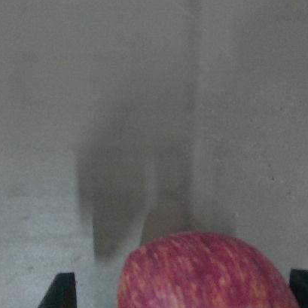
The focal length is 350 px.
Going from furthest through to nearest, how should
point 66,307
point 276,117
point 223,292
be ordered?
point 276,117, point 66,307, point 223,292

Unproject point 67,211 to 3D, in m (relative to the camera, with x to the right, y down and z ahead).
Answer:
(-0.039, 0.026, 0.158)

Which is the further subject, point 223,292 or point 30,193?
point 30,193

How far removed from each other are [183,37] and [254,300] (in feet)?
0.341

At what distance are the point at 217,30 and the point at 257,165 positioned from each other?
2.39 inches

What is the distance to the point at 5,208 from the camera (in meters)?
0.159

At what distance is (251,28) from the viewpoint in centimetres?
14.7

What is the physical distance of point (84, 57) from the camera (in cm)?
14.9

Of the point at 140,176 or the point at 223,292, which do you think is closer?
the point at 223,292

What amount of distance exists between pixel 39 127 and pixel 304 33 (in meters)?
0.120

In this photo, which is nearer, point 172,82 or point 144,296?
point 144,296

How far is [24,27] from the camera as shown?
148 millimetres

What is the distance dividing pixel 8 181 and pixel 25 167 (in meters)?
0.011

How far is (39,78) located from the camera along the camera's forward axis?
151 mm

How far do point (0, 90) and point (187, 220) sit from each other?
0.100m

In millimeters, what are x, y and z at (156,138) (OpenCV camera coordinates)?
(1, -7, 153)

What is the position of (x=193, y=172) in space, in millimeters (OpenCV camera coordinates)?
(17, 8, 155)

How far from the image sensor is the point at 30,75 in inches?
5.94

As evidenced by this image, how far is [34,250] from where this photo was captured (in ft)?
0.529

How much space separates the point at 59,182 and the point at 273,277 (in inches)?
3.77

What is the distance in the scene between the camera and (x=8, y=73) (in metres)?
0.151

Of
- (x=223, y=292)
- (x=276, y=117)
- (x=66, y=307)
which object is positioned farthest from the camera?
(x=276, y=117)

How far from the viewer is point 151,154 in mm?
154
